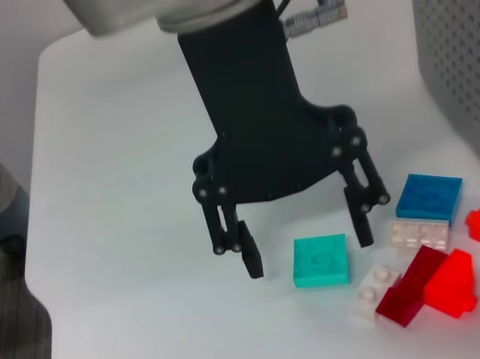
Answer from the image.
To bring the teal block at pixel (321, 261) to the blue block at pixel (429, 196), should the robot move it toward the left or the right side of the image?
Right
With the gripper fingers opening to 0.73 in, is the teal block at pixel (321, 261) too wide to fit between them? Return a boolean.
True
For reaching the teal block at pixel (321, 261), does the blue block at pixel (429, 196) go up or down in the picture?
Down
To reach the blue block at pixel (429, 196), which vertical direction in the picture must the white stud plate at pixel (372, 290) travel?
Up
